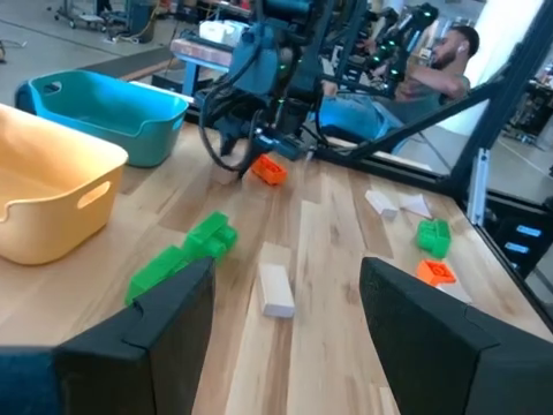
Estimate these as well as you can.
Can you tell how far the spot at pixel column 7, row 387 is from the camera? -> 1.3 in
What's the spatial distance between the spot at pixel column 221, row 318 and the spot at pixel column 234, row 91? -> 11.5 in
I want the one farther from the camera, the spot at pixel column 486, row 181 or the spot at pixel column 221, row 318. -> The spot at pixel column 486, row 181
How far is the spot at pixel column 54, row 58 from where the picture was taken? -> 141.7 in
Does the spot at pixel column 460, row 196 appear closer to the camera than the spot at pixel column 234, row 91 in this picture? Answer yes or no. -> No
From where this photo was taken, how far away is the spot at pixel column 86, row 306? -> 11.9 in
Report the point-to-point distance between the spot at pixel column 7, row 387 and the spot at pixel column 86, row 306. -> 12.1 in
